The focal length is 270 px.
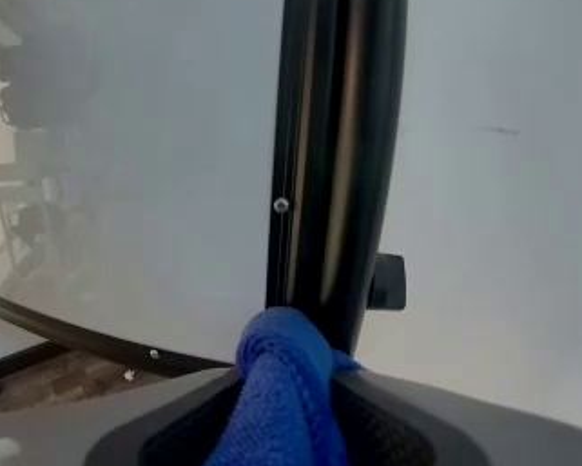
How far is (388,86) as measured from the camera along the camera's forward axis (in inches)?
3.17

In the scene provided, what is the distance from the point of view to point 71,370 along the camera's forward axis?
0.927 m

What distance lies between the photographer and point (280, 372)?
0.084m

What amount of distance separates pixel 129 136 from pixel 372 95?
118 millimetres

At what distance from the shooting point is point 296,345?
3.70 inches

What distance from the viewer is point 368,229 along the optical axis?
0.091 m

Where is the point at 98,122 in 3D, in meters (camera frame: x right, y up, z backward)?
(-0.104, 0.060, -0.125)

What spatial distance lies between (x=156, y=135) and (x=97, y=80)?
1.95 inches

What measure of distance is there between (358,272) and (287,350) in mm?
42

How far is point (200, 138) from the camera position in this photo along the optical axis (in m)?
0.121

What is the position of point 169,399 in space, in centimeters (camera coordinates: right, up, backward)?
(-3.6, -5.0, -7.2)

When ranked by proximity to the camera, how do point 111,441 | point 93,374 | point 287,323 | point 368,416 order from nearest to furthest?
point 111,441 < point 368,416 < point 287,323 < point 93,374

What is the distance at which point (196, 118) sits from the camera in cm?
11.8

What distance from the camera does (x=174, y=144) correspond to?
0.405ft

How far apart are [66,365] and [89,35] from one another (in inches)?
54.79

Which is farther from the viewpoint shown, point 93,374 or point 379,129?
point 93,374

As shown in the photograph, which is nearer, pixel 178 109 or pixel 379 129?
pixel 379 129

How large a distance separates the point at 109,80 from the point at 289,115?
104 mm

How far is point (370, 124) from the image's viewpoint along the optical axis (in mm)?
85

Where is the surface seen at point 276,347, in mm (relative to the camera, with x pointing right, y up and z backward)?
(-5, -41, -94)

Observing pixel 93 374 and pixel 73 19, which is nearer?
pixel 73 19

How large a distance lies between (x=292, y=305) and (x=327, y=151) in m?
0.066

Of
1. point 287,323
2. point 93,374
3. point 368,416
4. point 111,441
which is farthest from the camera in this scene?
point 93,374
